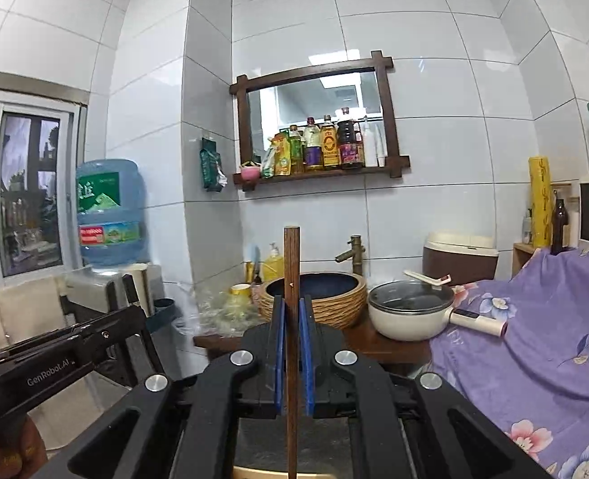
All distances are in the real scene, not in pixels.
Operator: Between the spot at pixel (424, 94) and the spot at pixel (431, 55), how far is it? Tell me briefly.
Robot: That's roughly 22.6cm.
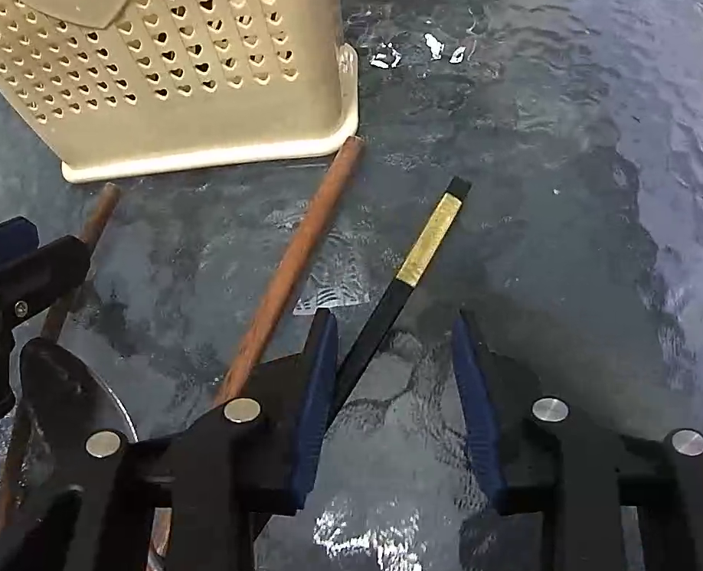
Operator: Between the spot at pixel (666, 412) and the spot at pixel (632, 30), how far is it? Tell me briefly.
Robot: That's roughly 18.0cm.
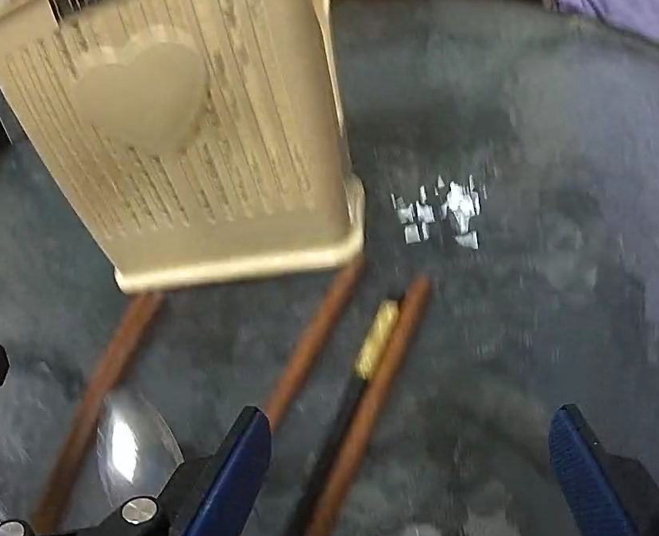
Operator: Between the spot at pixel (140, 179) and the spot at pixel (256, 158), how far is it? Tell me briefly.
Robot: That's roughly 5.4cm.
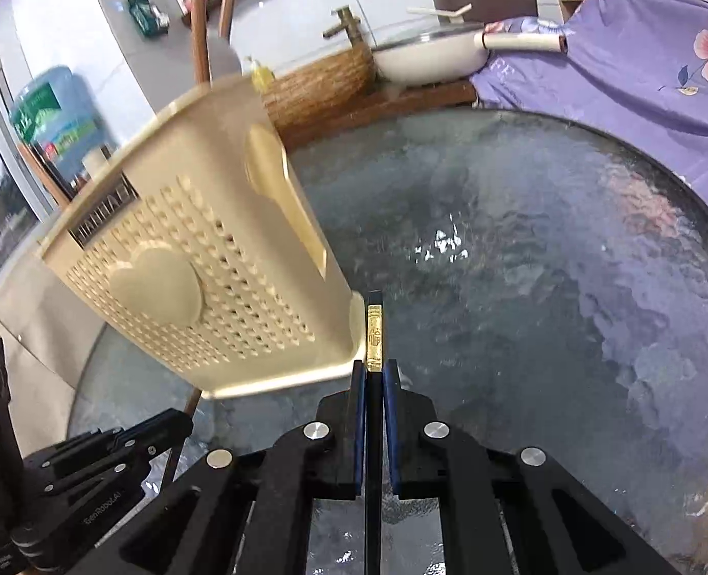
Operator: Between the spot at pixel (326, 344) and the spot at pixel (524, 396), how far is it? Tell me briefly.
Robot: That's roughly 10.3cm.
